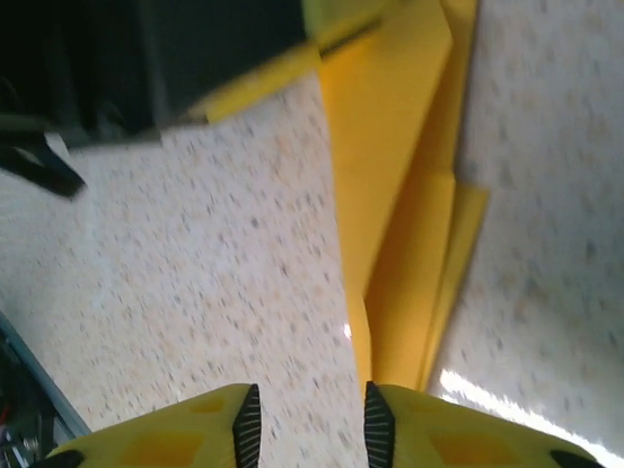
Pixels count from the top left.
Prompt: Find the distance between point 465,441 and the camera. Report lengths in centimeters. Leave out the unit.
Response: 6.9

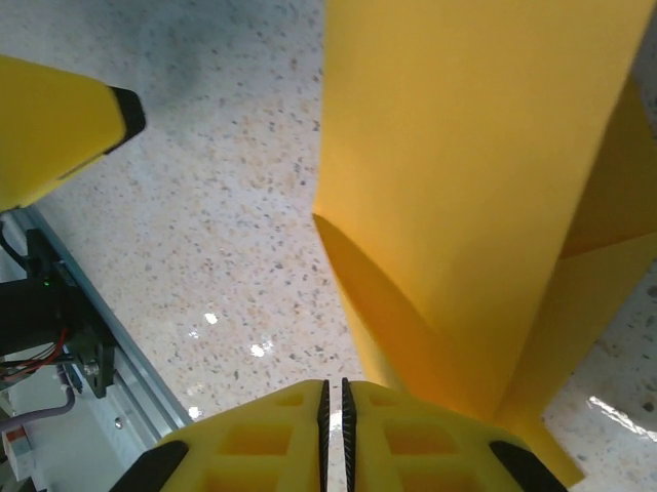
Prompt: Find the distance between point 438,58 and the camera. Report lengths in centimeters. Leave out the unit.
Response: 10.4

